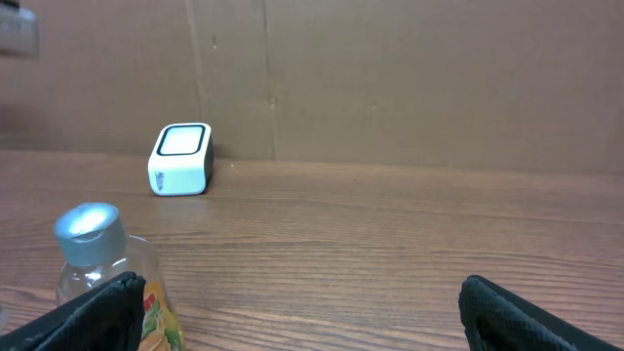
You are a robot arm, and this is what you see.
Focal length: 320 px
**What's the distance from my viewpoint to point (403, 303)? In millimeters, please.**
316 mm

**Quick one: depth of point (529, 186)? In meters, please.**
0.533 m

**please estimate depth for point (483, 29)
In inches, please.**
19.9 in

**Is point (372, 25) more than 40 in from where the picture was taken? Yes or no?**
No

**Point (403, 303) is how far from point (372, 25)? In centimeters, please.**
43.4 cm

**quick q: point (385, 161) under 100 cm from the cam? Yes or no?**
Yes

